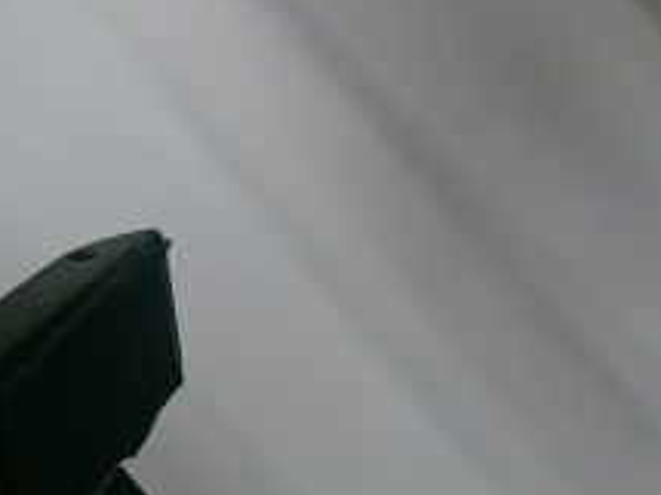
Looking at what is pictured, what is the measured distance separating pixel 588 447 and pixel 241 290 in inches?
5.29

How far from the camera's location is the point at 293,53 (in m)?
0.247

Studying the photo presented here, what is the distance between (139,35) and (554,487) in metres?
0.220

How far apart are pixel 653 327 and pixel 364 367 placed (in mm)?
103

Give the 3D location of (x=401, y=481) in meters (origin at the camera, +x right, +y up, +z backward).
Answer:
(0.025, -0.081, -0.234)

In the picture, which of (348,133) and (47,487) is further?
(348,133)

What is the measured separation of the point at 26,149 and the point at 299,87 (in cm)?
10.0

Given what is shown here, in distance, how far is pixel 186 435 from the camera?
0.807 feet

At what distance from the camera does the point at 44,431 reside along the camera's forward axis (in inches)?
2.73

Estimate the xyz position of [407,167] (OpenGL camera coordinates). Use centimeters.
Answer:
(2.8, 2.9, -23.9)

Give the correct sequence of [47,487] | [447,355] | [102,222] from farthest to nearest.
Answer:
[102,222] > [447,355] > [47,487]

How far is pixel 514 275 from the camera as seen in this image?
0.231 meters

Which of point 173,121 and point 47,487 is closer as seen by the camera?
point 47,487

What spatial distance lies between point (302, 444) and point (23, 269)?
117mm

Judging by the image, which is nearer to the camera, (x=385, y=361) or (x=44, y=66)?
(x=385, y=361)

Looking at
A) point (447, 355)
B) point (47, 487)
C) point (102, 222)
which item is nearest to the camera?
point (47, 487)

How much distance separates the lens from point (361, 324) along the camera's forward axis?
23.9 cm

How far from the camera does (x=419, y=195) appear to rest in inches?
9.36

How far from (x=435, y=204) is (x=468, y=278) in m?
0.029

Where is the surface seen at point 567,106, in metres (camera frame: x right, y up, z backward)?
(0.086, 0.051, -0.231)

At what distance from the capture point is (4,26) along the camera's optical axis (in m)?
0.264

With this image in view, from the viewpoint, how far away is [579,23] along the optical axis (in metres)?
0.231

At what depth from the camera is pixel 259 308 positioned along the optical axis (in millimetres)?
245
